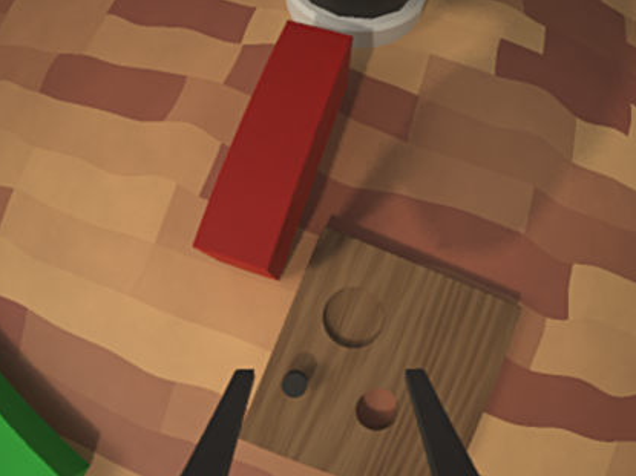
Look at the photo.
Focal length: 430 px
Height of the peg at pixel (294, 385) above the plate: 1 centimeter
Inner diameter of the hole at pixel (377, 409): 2 centimeters
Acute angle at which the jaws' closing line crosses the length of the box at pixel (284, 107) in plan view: 72 degrees
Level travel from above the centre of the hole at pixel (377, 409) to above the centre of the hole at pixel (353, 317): 5 centimeters
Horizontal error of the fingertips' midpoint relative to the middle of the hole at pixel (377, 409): 4 centimeters
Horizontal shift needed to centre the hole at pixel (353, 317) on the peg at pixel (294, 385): 4 centimeters
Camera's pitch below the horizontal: 80 degrees
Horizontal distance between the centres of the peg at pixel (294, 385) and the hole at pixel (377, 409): 4 centimeters
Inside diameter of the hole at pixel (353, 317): 3 centimeters
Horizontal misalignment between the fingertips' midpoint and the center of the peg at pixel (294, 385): 2 centimeters
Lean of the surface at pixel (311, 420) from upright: 90 degrees
